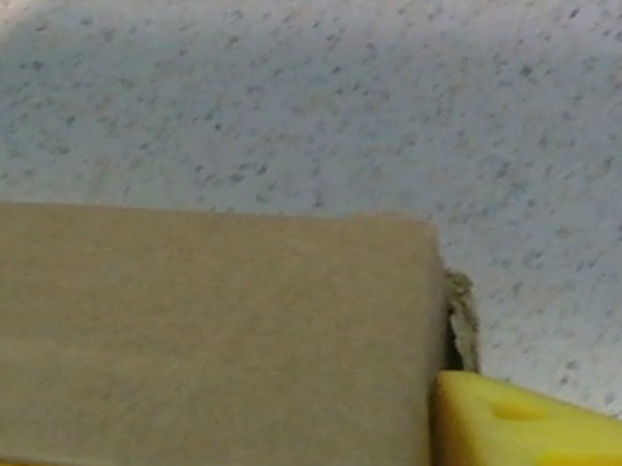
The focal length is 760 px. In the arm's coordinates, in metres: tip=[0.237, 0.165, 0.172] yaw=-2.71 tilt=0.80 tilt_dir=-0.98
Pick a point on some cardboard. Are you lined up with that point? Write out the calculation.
Cardboard: pixel (257, 355)
Going straight down, the gripper lands at: (316, 412)
Error right in the image ≈ -0.005 m
Error up in the image ≈ 0.007 m
Image right, in the arm's axes = (cos(yaw), sin(yaw)) = (cos(-2.71), sin(-2.71)) = (-0.908, -0.418)
Image up, in the arm's axes = (-sin(yaw), cos(yaw)) = (0.418, -0.908)
Move = error right × image right + error up × image up = -0.005 × (-0.908, -0.418) + 0.007 × (0.418, -0.908) = (0.007, -0.004) m
New position = tip + move = (0.237, 0.165) + (0.007, -0.004) = (0.244, 0.161) m
Length of the move = √(0.007² + (-0.004)²) = 0.008 m
Lined up (within 0.02 m)? 0.008 < 0.02, so yes
